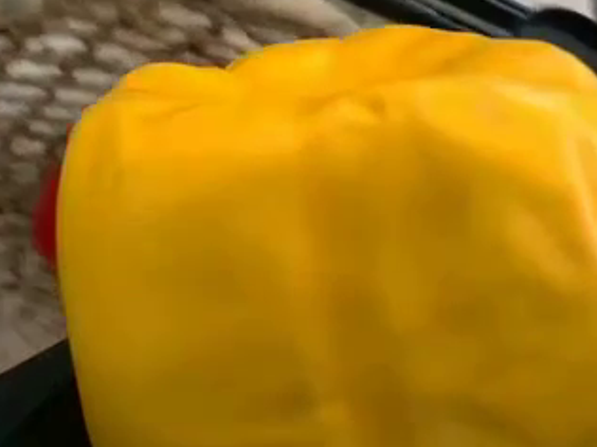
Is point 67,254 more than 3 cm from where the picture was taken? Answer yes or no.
yes
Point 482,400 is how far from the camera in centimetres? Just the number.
6.5
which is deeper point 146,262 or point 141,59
point 141,59
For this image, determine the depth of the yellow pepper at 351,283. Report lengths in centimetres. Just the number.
6.5
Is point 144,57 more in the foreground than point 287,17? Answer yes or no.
no
